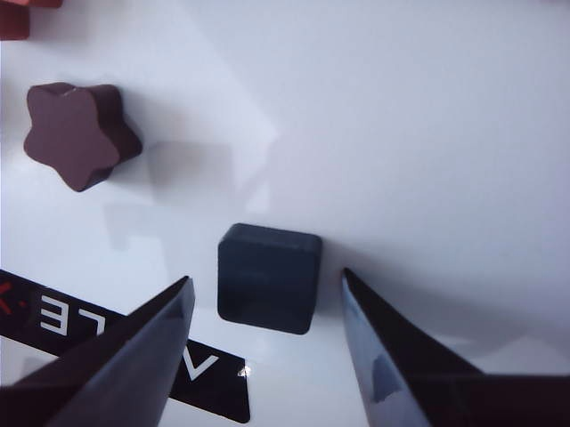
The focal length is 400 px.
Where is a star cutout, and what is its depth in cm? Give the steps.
Pixel: (80, 135)
Opposite edges: (25, 152), (121, 111)
Span in the image = sqrt((121 - 25)**2 + (152 - 111)**2) = 104 px
True span ~ 3.2 cm
Distance = focal length * true span / span in the image = 400 * 3.2 / 104 = 12.3 cm
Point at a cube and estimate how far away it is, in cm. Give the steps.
Pixel: (268, 266)
Opposite edges: (218, 270), (317, 285)
Span in the image = sqrt((317 - 218)**2 + (285 - 270)**2) = 100 px
True span ~ 3.1 cm
Distance = focal length * true span / span in the image = 400 * 3.1 / 100 = 12.4 cm
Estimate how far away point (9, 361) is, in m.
0.251
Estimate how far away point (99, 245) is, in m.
0.152
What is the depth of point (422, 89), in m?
0.108
